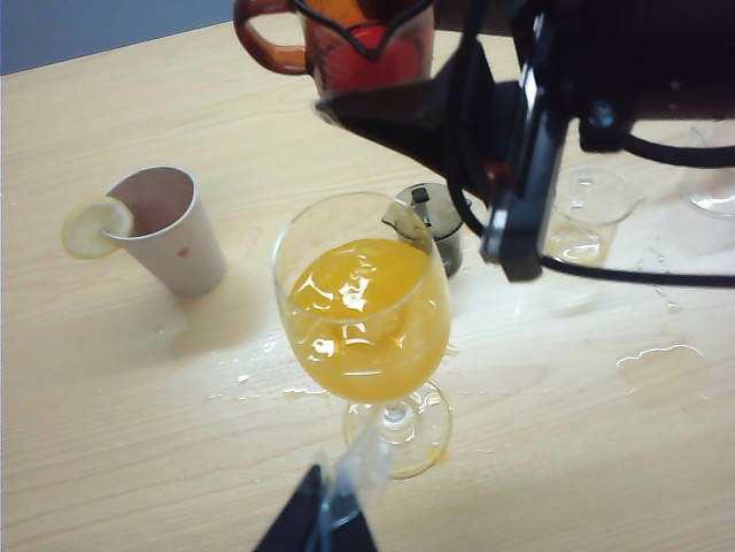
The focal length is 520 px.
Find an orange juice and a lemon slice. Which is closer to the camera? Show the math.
Orange juice: at (365, 311), depth ≈ 22.2 cm
Lemon slice: at (100, 215), depth ≈ 37.0 cm
Comparison: 22.2 < 37.0
Closer: orange juice
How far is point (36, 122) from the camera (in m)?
0.626
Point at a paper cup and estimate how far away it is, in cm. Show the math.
Position in the image: (172, 240)
Endpoints: (137, 171), (184, 296)
Size in the image = √((184 - 137)² + (296 - 171)²) = 134 px
Actual size ≈ 10.7 cm
Depth = focal length × actual size / size in the image = 520 × 10.7 / 134 = 41.5 cm
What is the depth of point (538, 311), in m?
0.405
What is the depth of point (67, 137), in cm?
60.1
